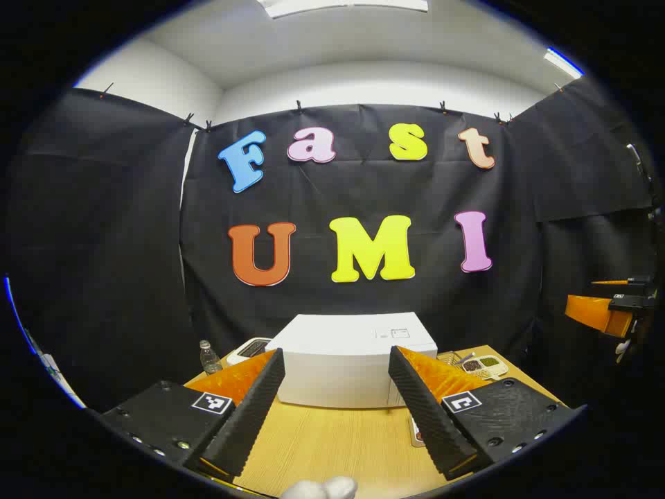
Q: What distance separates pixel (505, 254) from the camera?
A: 78.0 centimeters, roughly.
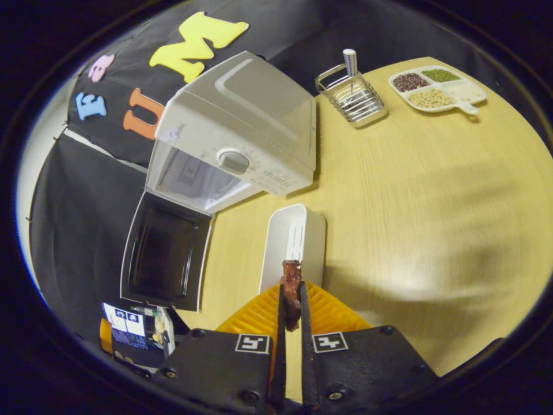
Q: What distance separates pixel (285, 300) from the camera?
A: 11.5 centimeters, roughly.
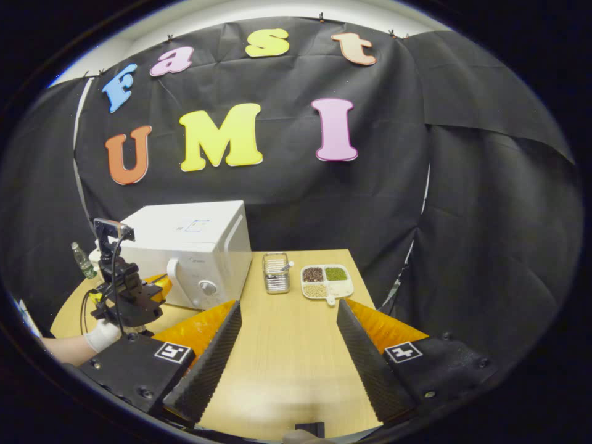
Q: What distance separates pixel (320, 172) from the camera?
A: 75.4 centimeters, roughly.
